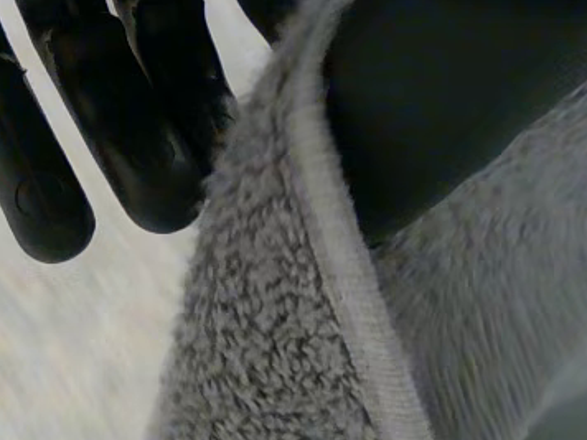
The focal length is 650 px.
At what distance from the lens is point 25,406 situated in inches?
23.99

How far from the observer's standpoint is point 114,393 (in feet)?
2.09

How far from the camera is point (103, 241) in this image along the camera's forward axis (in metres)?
0.64

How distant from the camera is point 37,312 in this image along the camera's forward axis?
616mm

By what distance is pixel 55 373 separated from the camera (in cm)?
61.9

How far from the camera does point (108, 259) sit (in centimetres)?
63.9

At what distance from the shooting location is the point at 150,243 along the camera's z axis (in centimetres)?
65.2

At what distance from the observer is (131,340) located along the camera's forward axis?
0.64 meters

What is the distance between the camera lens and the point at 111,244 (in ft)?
2.10
